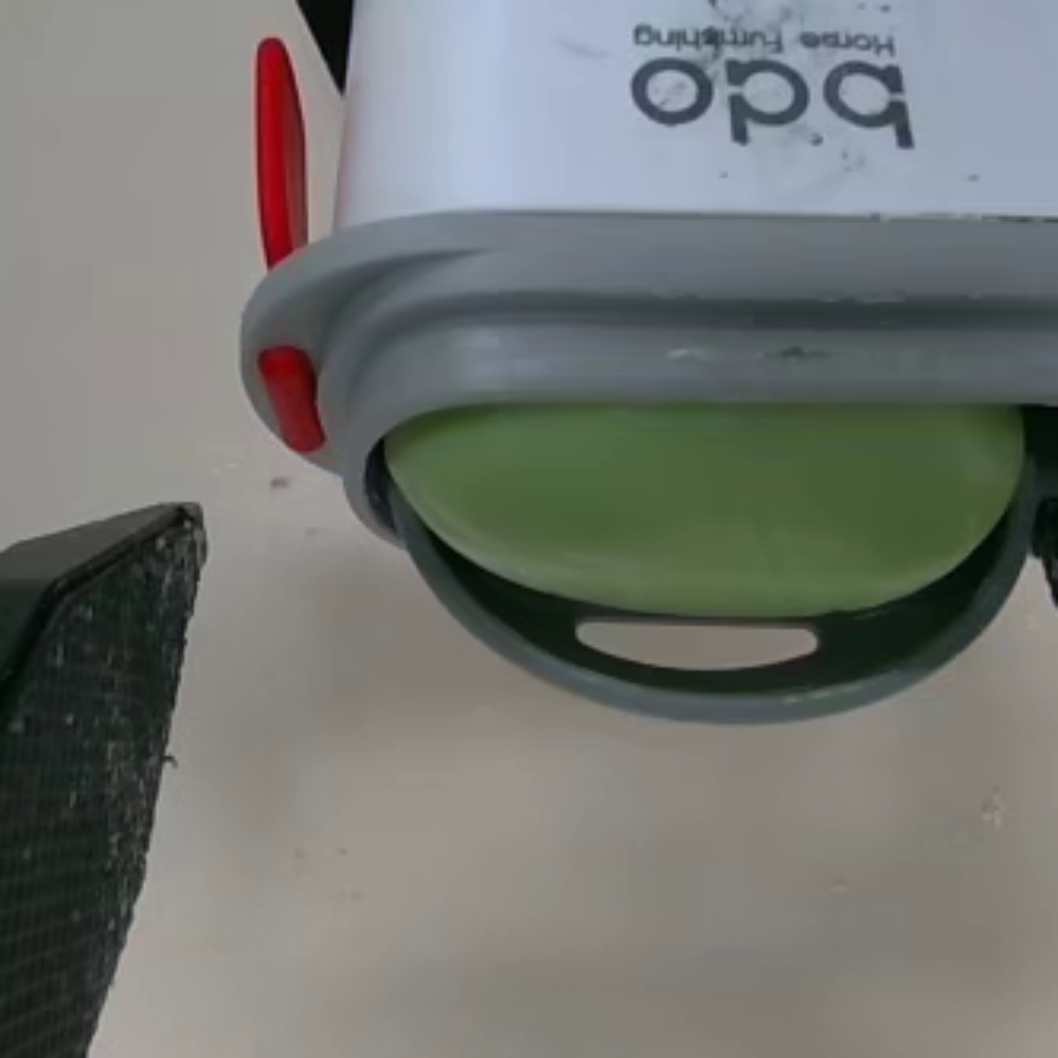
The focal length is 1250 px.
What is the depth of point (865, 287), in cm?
7.9
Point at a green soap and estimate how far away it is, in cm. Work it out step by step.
Location: (706, 513)
Edges: (420, 514), (1002, 514)
Size in the image = 1002 - 420 = 582 px
Physical size ≈ 4.1 cm
Distance from the camera = focal length * physical size / size in the image = 1250 * 4.1 / 582 = 8.8 cm
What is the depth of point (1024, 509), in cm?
9.1
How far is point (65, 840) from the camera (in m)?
0.07
